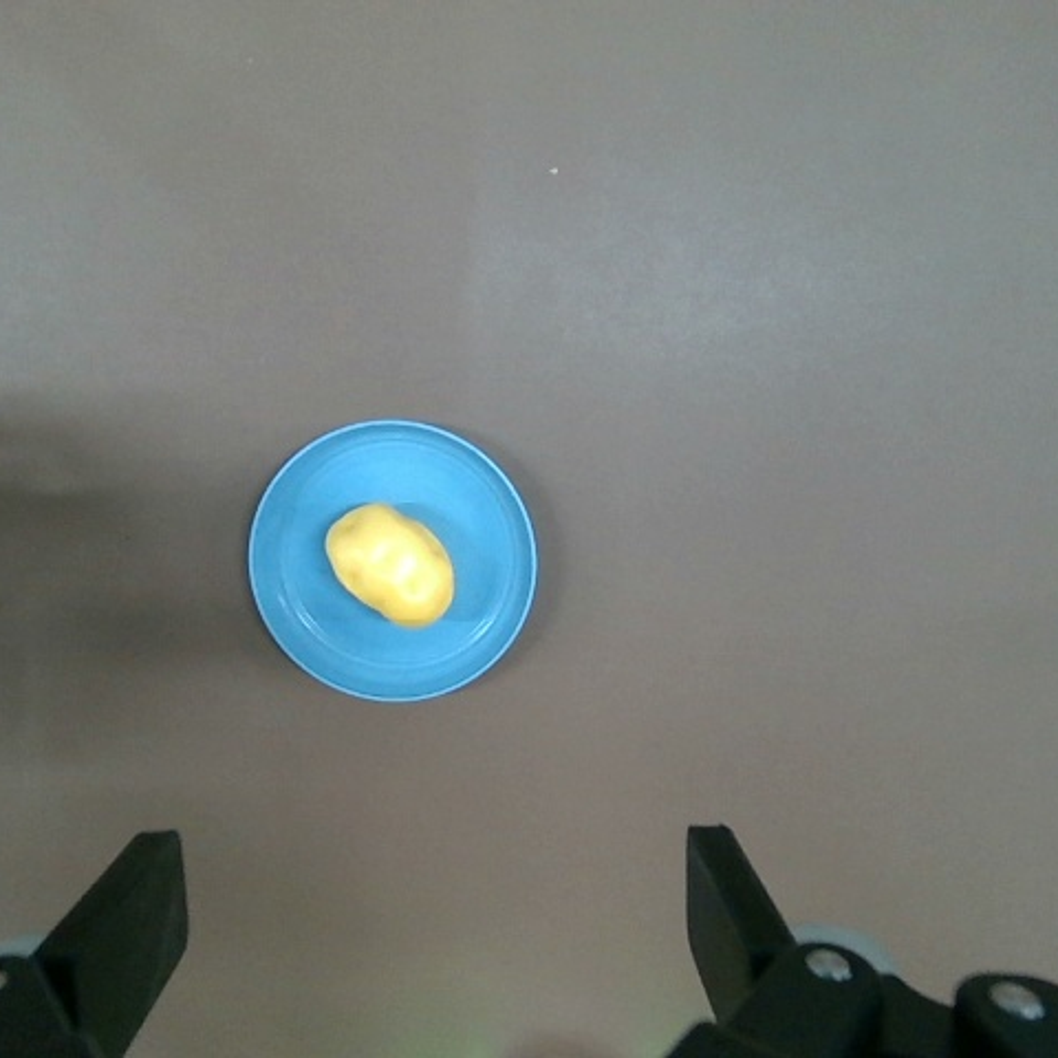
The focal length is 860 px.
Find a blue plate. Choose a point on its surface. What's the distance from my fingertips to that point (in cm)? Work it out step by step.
Where the fingertips would meet: pixel (436, 843), depth ≈ 16.4 cm
Blue plate: pixel (415, 468), depth ≈ 58.0 cm
Forward = object depth - fingertip depth = 58.0 - 16.4 = 41.6 cm
Right of the fingertips ≈ -4.2 cm
Down from the fingertips ≈ -10.3 cm
Straight-line distance = √(forward² + right² + down²) = √(41.6² + (-4.2)² + (-10.3)²) = 43.1 cm
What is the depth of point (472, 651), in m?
0.598
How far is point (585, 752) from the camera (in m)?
0.626
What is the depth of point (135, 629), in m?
0.615
